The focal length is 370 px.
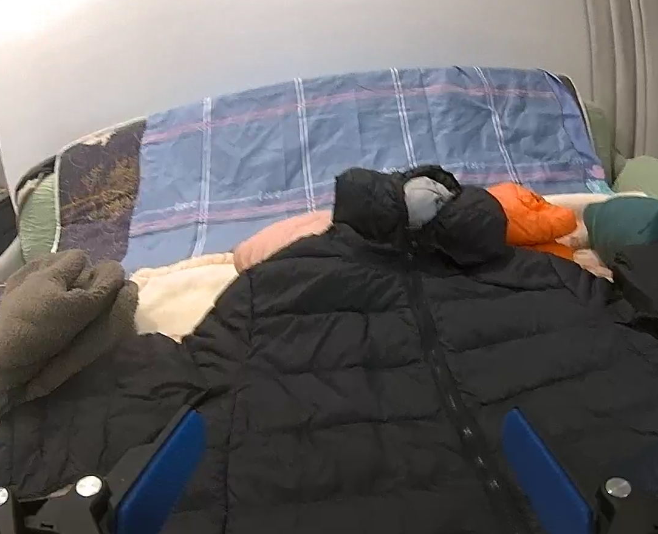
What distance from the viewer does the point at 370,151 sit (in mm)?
1043

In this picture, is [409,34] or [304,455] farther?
[409,34]

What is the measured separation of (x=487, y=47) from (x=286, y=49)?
0.707m

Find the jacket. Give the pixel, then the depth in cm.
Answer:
[383, 374], 32.5 cm

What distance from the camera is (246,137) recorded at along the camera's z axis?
41.43 inches

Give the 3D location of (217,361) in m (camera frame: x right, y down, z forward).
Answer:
(-0.117, 0.096, 0.370)

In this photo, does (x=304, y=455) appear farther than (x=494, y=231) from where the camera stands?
No

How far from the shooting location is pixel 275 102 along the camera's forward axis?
41.84 inches

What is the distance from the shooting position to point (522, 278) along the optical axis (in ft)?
1.312

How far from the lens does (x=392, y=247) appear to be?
0.435 metres

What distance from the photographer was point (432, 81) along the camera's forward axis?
1057mm

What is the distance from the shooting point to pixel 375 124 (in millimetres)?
1051

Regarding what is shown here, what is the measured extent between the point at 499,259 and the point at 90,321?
0.511 metres

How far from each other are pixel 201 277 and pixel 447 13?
1185 millimetres

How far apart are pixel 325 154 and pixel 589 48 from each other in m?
1.259

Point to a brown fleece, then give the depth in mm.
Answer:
(48,319), 352 mm

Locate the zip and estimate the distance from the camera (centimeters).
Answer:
(443, 380), 30.4 centimeters

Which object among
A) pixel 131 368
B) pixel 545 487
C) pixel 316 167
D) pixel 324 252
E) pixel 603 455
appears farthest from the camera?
pixel 316 167

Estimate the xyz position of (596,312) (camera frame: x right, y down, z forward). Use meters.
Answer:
(0.286, 0.042, 0.325)

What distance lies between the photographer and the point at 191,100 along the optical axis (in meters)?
1.112
